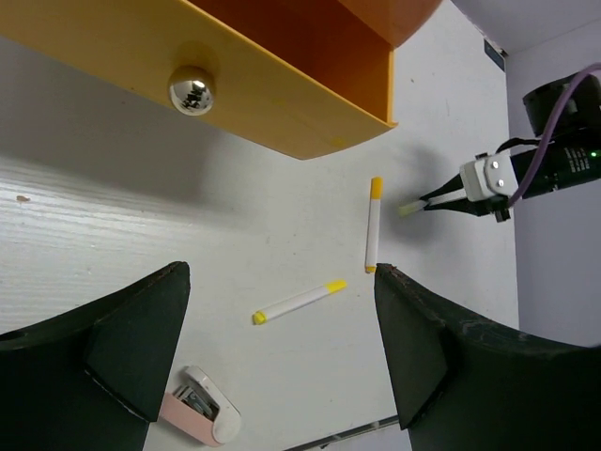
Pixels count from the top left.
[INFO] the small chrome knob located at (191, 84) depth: 171 mm.
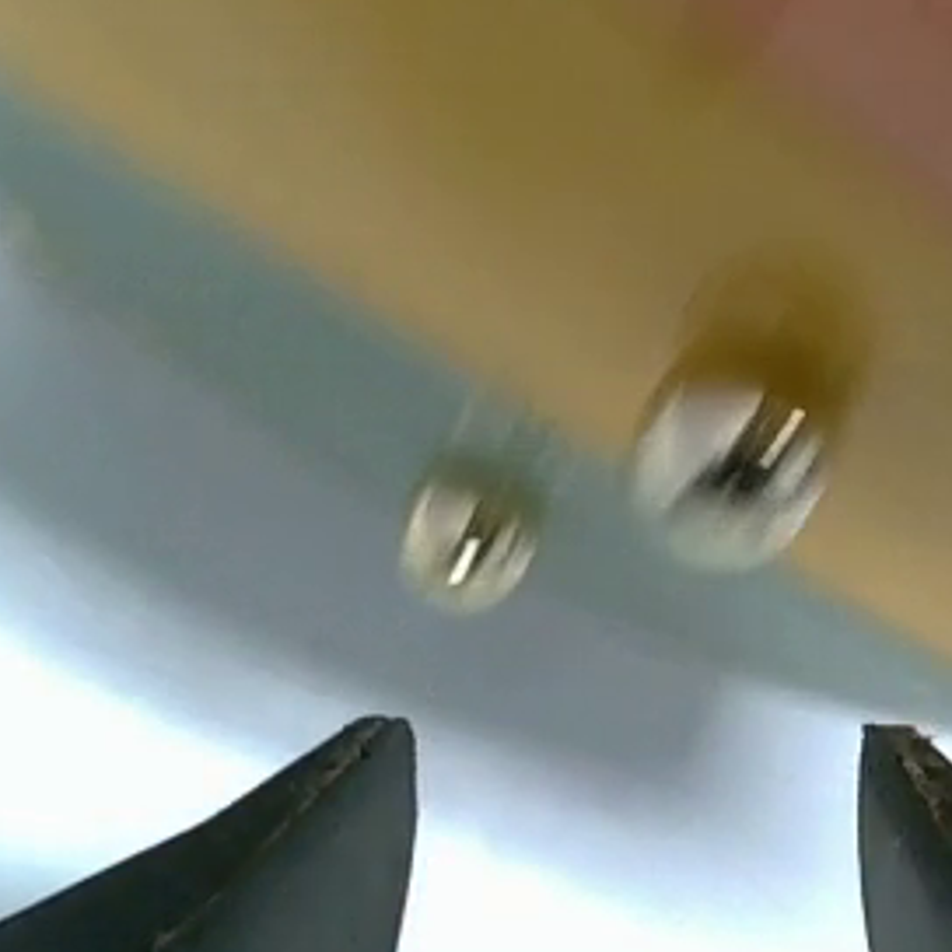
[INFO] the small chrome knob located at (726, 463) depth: 144 mm.
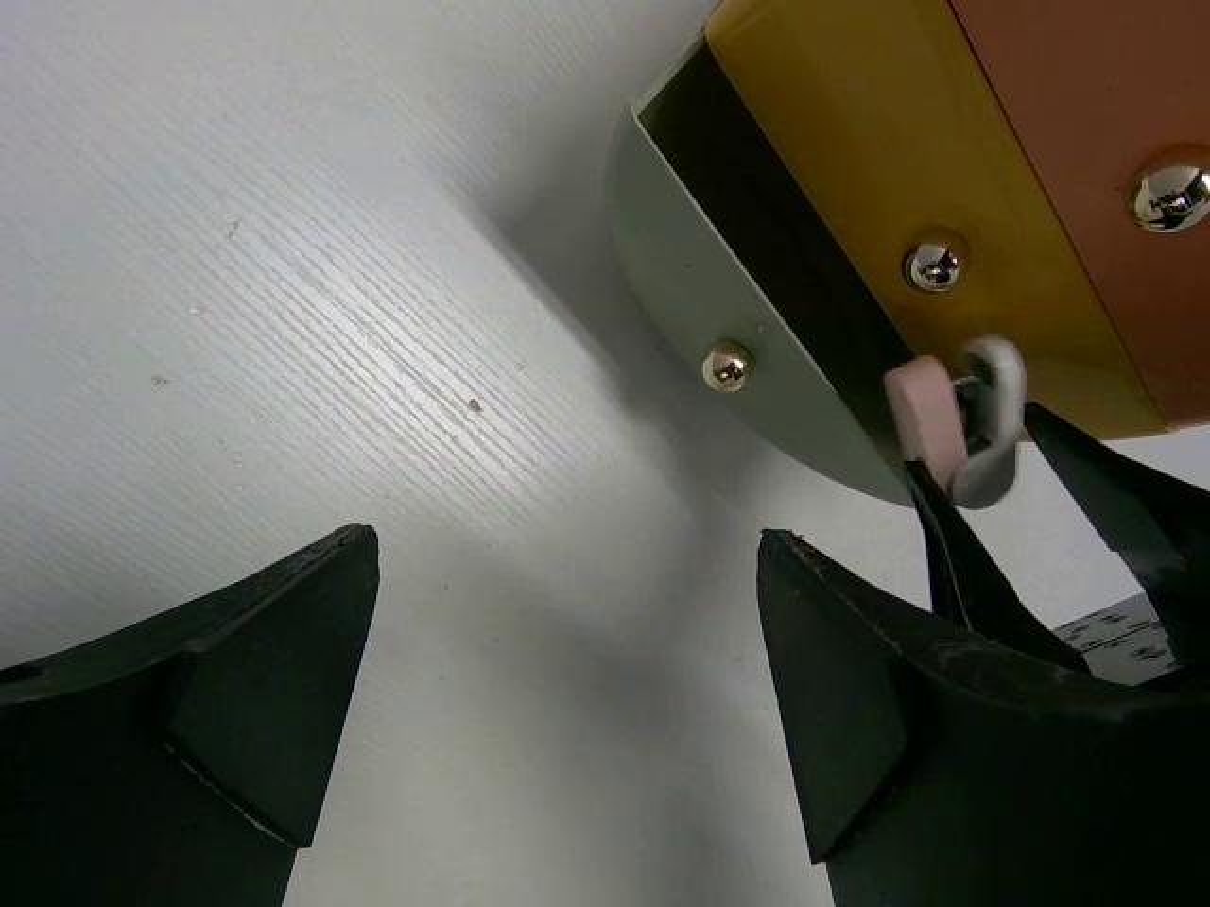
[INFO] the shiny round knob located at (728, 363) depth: 313 mm.
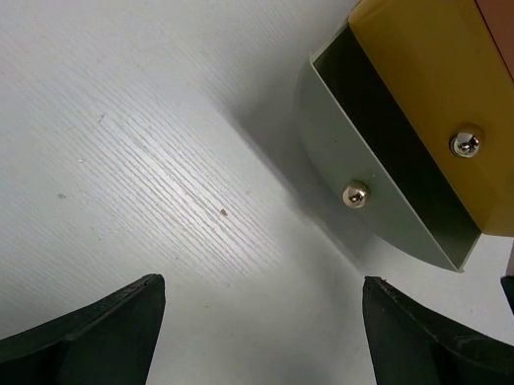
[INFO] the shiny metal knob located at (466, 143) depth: 260 mm.
